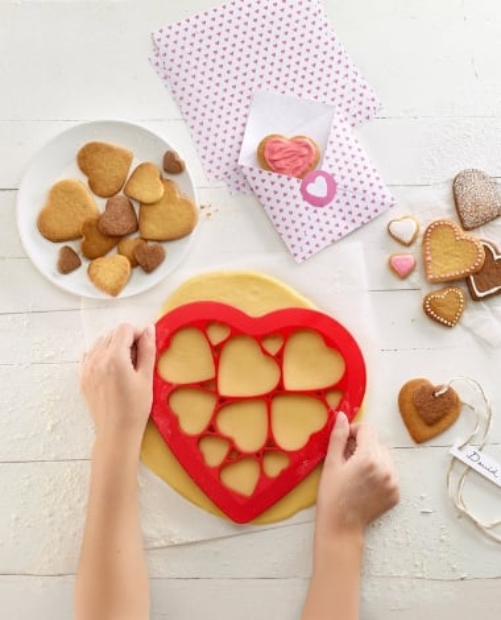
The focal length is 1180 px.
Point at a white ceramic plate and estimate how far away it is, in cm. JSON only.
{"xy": [67, 168], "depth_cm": 140.1}
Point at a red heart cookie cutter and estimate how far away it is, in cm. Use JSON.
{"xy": [268, 400], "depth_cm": 137.5}
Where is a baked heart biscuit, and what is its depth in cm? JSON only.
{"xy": [427, 408], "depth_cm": 137.1}
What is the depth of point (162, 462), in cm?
137.4
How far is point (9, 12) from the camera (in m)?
1.431
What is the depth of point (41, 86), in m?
1.423
